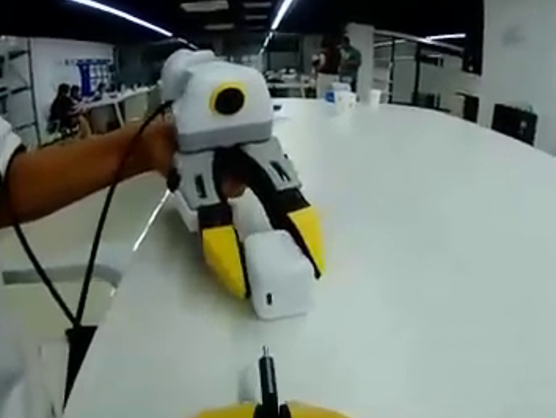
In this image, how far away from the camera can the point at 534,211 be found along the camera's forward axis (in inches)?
15.27

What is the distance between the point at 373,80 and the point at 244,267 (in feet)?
23.18

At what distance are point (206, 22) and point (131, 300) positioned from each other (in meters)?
7.07

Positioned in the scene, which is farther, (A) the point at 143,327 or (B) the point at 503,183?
(B) the point at 503,183

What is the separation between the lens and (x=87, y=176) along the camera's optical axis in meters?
0.33

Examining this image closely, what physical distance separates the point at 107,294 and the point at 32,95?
5.45m

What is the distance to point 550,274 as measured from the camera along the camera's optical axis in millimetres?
237

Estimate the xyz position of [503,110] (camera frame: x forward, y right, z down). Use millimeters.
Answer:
(2343, 1957, -948)

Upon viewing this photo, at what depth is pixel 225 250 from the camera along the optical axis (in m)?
0.21

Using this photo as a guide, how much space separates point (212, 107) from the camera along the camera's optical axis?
0.769ft

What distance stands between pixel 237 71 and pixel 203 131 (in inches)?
2.06

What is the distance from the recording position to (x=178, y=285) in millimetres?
224

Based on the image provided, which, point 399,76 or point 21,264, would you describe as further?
point 399,76

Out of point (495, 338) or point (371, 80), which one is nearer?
point (495, 338)

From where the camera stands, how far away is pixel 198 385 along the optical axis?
0.477 ft

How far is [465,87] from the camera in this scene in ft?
10.68

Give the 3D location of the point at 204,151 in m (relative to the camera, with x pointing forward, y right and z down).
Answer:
(0.261, -0.058, -0.047)
